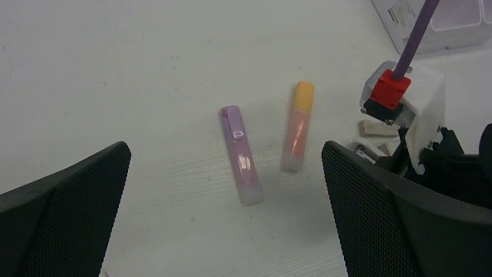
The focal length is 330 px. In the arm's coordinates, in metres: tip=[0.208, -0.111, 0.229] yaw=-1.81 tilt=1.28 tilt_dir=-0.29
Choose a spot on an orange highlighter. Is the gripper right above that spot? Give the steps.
Orange highlighter: at (297, 128)
Where the gripper would land: (191, 219)
Error right in the image ≈ 0.123 m
Error up in the image ≈ 0.107 m
Image right, in the arm's axes = (cos(yaw), sin(yaw)) = (cos(-1.81), sin(-1.81)) = (-0.237, -0.972)
Image up, in the arm's axes = (-sin(yaw), cos(yaw)) = (0.972, -0.237)
Move = error right × image right + error up × image up = 0.123 × (-0.237, -0.972) + 0.107 × (0.972, -0.237) = (0.075, -0.145) m
Goal = tip + move = (0.208, -0.111) + (0.075, -0.145) = (0.283, -0.256) m
Length of the move = √(0.075² + (-0.145)²) = 0.163 m
Lined up (within 0.02 m)? 0.163 ≥ 0.02, so no
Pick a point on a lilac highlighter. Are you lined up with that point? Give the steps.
Lilac highlighter: at (249, 189)
Where the gripper would land: (191, 219)
Error right in the image ≈ 0.063 m
Error up in the image ≈ 0.033 m
Image right, in the arm's axes = (cos(yaw), sin(yaw)) = (cos(-1.81), sin(-1.81)) = (-0.237, -0.972)
Image up, in the arm's axes = (-sin(yaw), cos(yaw)) = (0.972, -0.237)
Move = error right × image right + error up × image up = 0.063 × (-0.237, -0.972) + 0.033 × (0.972, -0.237) = (0.017, -0.069) m
Goal = tip + move = (0.208, -0.111) + (0.017, -0.069) = (0.225, -0.180) m
Length of the move = √(0.017² + (-0.069)²) = 0.071 m
Lined up (within 0.02 m)? 0.071 ≥ 0.02, so no
